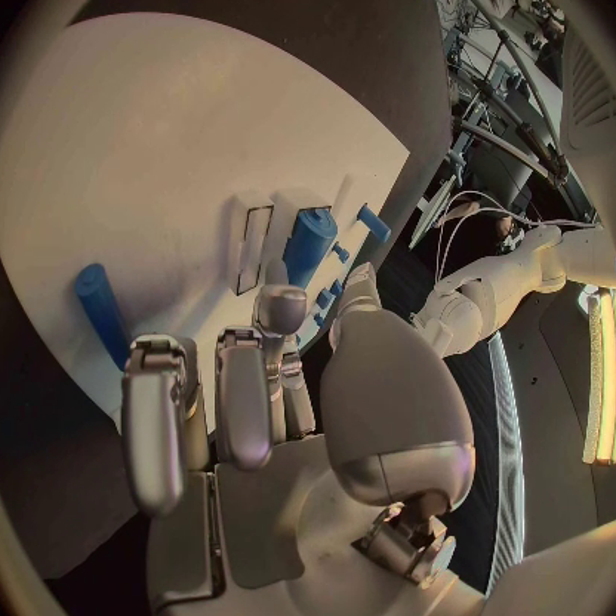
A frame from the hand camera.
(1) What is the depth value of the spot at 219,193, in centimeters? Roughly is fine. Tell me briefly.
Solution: In camera coordinates, the spot at 219,193 has a depth of 9 cm.
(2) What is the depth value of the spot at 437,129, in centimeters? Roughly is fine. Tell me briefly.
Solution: In camera coordinates, the spot at 437,129 has a depth of 28 cm.
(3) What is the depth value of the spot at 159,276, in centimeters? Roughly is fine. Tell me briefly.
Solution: In camera coordinates, the spot at 159,276 has a depth of 9 cm.
